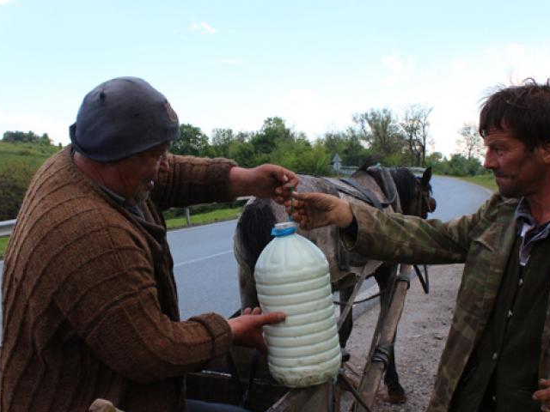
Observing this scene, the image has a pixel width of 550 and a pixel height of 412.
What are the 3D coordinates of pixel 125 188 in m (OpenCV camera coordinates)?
(-0.45, -0.05, 1.58)

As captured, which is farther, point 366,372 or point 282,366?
point 366,372

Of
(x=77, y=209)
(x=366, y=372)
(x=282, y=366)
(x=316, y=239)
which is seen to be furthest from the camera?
(x=316, y=239)

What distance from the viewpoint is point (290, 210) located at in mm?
2446

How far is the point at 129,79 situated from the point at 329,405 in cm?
144

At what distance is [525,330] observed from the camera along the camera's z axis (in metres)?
1.90

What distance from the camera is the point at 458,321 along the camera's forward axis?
2.10 meters

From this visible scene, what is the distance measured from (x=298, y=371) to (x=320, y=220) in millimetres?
766

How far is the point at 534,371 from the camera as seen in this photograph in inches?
74.4

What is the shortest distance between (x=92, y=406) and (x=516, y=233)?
5.27ft

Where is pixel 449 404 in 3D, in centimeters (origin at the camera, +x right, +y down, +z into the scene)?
(70, 80, 209)

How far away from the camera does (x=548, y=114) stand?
71.7 inches

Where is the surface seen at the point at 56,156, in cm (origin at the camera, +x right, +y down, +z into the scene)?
(-70, -16, 169)

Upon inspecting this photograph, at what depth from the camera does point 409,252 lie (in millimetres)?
2327

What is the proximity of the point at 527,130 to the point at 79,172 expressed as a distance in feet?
4.94

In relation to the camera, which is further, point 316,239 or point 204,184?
point 316,239

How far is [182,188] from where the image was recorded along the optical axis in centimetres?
242

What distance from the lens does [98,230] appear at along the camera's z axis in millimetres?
1398

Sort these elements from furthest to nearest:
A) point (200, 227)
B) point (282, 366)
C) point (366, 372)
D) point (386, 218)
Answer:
1. point (200, 227)
2. point (366, 372)
3. point (386, 218)
4. point (282, 366)

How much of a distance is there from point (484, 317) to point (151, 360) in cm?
128

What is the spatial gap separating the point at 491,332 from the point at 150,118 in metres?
1.51

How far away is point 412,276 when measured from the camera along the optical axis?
27.7 feet

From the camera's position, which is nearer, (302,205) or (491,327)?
(491,327)
